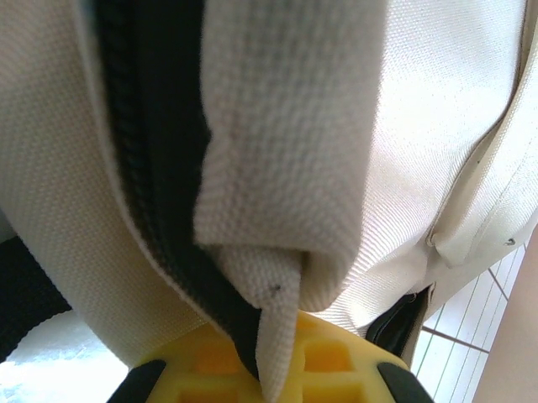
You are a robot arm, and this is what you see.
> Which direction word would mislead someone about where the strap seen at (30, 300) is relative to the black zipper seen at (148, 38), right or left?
right
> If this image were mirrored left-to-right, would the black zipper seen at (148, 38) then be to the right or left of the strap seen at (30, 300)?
left
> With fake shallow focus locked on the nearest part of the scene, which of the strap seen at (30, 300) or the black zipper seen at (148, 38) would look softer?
the strap
